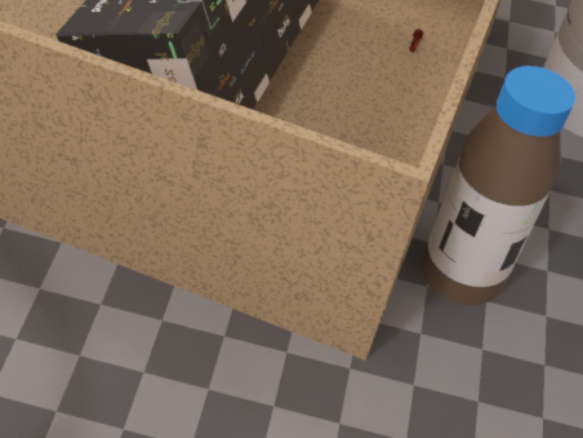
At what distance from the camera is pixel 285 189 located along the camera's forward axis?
422 millimetres

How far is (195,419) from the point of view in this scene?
0.446 m

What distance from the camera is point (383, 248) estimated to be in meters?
0.426

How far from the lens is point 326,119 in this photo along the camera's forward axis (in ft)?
1.916

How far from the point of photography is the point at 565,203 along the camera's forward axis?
22.48 inches

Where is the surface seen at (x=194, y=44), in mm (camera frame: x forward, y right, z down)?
(479, -46, -82)

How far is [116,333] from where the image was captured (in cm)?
46.9

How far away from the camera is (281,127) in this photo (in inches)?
15.80

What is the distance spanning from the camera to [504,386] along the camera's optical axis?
1.583 feet

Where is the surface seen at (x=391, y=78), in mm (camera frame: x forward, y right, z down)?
(617, 60, -84)

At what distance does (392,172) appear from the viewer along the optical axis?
1.297 ft
